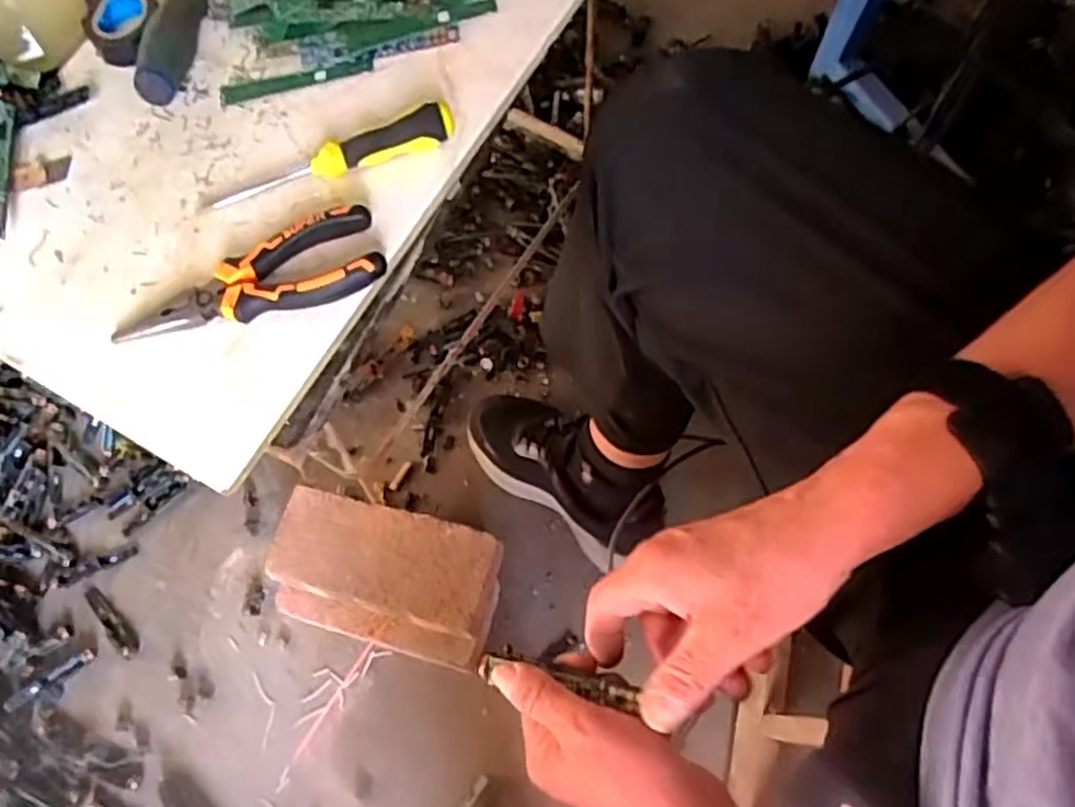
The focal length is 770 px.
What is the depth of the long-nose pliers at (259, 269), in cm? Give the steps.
Edge pixels: (111, 340), (377, 250)
Real span across the view ≈ 16.3 cm
Span in the image = sqrt((377 - 111)^2 + (340 - 250)^2) = 281 px
Depth = focal length * real span / span in the image = 770 * 16.3 / 281 = 44.7 cm
